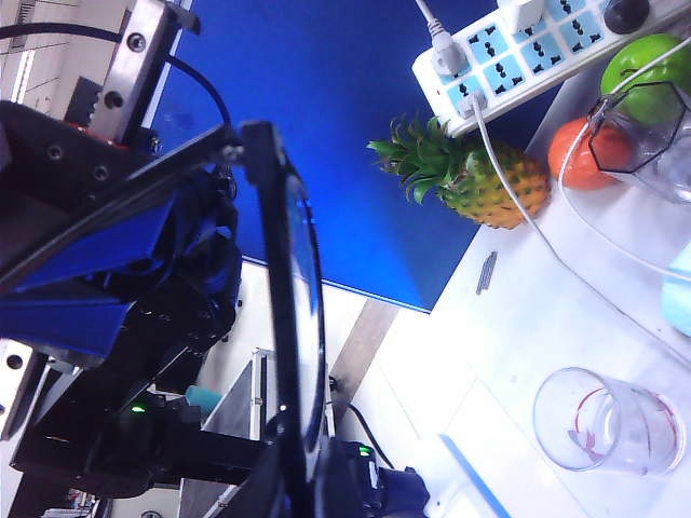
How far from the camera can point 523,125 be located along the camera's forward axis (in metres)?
0.654

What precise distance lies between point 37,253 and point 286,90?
0.453 metres

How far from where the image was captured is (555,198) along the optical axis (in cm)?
59.3

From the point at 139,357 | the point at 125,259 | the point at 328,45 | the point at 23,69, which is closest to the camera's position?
the point at 125,259

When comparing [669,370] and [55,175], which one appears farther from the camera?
[669,370]

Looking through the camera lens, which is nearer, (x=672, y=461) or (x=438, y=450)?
(x=672, y=461)

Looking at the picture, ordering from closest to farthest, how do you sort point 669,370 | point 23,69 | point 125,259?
point 125,259
point 669,370
point 23,69

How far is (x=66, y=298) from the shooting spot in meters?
0.151

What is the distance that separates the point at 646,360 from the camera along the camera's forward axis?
44.2 cm

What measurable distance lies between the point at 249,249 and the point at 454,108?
0.287m

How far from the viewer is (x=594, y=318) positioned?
50.0 cm

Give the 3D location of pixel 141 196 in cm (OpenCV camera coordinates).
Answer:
(-6.7, -1.9, 15.8)

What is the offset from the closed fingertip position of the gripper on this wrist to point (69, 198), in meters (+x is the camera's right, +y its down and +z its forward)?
(-0.085, -0.057, 0.069)

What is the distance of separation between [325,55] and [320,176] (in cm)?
13.6

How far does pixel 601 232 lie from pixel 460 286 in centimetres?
22.3

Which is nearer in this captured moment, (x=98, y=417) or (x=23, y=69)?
(x=98, y=417)

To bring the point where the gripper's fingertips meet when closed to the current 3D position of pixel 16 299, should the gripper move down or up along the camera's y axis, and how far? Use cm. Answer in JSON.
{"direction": "up", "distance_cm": 2.6}

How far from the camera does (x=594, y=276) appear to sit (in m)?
0.514

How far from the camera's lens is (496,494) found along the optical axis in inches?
21.54

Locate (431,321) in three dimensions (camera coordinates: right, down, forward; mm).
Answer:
(121, 97, 747)

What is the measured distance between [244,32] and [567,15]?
0.336 metres

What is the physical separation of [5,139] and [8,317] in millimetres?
58

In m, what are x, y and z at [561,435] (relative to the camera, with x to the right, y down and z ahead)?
(0.183, 0.155, 0.429)

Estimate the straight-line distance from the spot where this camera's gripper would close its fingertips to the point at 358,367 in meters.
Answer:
2.537

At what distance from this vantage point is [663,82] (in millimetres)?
402

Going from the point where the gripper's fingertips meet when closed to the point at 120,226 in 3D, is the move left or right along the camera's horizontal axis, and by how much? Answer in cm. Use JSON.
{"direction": "left", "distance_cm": 6.3}

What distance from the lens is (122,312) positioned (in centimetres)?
17.4
